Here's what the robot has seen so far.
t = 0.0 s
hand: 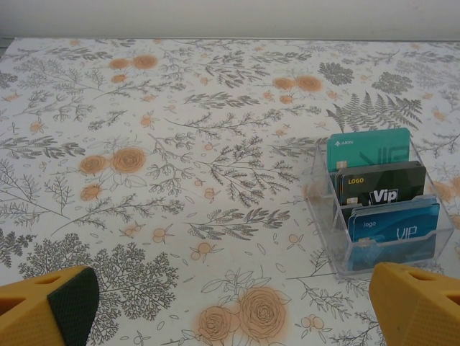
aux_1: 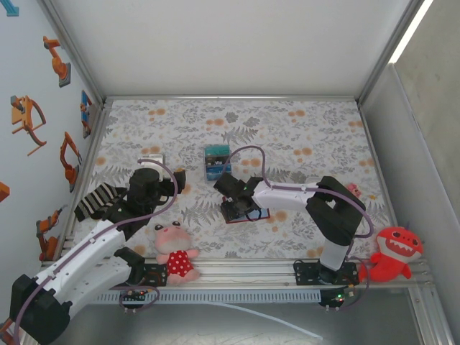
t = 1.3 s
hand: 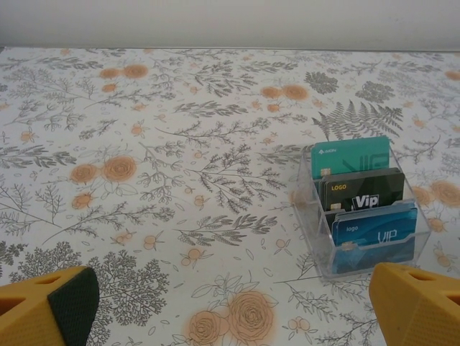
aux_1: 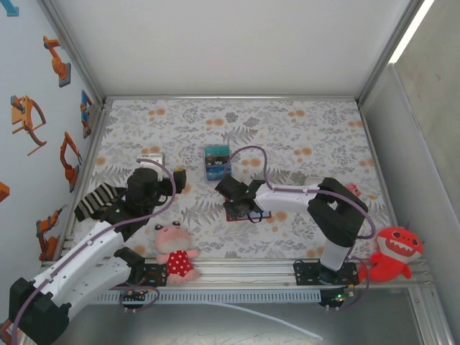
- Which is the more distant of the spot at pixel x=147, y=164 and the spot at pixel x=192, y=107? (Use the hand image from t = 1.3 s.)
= spot at pixel x=192, y=107
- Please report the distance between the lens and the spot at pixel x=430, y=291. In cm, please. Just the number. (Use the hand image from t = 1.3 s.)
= 7.0
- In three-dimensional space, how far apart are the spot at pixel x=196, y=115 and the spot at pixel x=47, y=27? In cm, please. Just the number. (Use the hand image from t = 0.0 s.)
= 38.8
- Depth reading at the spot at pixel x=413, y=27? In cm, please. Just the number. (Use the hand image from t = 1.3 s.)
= 58.9
